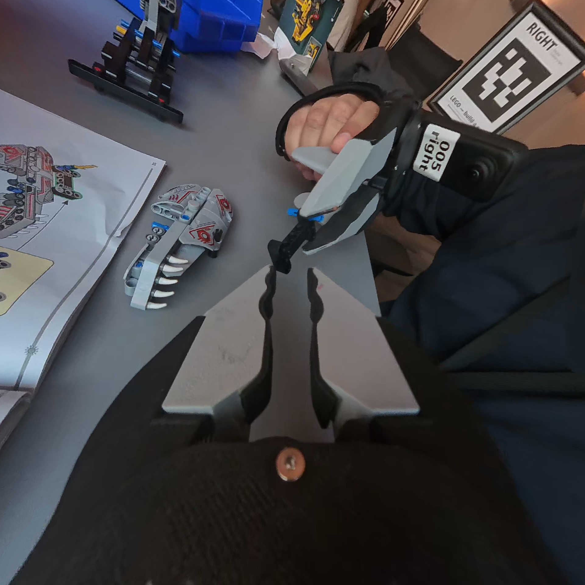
Answer this for the image: the framed sign located at (511, 67) closer to the camera than the dark blue sleeve located at (496, 253)? Write 1 for yes and 0 for no.

0

Pixel (202, 321) or the grey table located at (222, 125), which one's closer? Answer in a sentence.

When the grey table located at (222, 125) and pixel (202, 321) are compared by distance to the camera, the closer is pixel (202, 321).

I want to know how far pixel (507, 31) is from the camera. Answer in a sentence.

From the viewpoint of this photo, pixel (507, 31) is 71.4 cm away.

Give me the depth of pixel (500, 261). Answer in a sentence.

In this image, the depth of pixel (500, 261) is roughly 25.8 cm.

Give me the direct distance from the grey table located at (222, 125) to the dark blue sleeve located at (496, 253). Answer in a sentence.

distance from the grey table located at (222, 125) to the dark blue sleeve located at (496, 253) is roughly 34.6 cm

Please tell me the depth of pixel (96, 31) as seen from the camera. Answer in a sentence.

Pixel (96, 31) has a depth from the camera of 26.7 cm.

From where this photo was taken, how far away is pixel (464, 84)? Answer in a sentence.

Looking through the camera, pixel (464, 84) is about 78.7 cm away.

At what distance from the camera does pixel (243, 325) appear? Answer in a sentence.

Pixel (243, 325) lies at roughly 9.0 cm from the camera.

